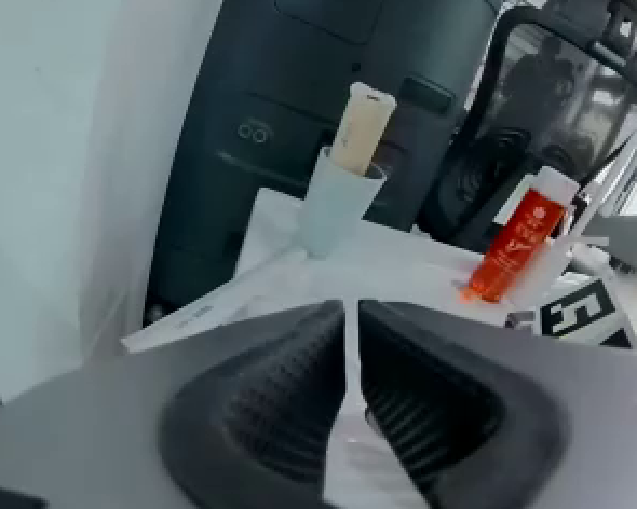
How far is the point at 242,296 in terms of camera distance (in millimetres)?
286

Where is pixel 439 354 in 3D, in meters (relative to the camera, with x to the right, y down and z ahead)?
(0.029, 0.025, 0.079)

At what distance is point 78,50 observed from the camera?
0.516 feet

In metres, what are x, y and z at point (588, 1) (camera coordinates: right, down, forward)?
(0.637, -0.535, 0.449)

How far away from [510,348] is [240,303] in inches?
9.20

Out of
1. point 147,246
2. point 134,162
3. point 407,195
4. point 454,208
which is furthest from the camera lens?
point 454,208

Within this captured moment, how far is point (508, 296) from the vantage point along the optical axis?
48.0 cm

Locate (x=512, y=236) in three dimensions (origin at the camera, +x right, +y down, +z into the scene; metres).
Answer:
(0.267, -0.013, 0.415)

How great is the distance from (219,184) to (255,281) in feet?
0.897

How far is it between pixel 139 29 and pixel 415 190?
21.15 inches

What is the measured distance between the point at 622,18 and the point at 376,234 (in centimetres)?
75.9

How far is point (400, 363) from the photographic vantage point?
9.4 cm

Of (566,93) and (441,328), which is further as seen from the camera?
(566,93)

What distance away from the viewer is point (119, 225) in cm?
32.8

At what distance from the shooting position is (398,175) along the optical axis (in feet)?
1.867

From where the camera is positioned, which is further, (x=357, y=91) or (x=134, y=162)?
(x=134, y=162)

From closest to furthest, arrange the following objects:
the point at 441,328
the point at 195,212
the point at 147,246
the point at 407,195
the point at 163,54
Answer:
the point at 441,328, the point at 163,54, the point at 147,246, the point at 195,212, the point at 407,195

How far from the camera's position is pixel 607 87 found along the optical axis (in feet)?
1.759

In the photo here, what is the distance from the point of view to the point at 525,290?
0.467 metres

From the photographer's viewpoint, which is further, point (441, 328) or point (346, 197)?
point (346, 197)

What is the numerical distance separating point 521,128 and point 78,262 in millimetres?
904

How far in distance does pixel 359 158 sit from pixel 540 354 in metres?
0.274

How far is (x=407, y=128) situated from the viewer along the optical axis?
0.514 meters
